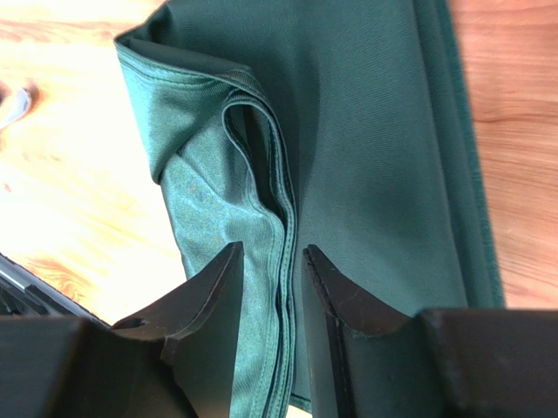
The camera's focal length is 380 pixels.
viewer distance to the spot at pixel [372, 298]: 8.9 cm.
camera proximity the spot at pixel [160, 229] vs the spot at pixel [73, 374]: The spot at pixel [73, 374].
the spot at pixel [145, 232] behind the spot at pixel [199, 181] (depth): 7.9 cm.
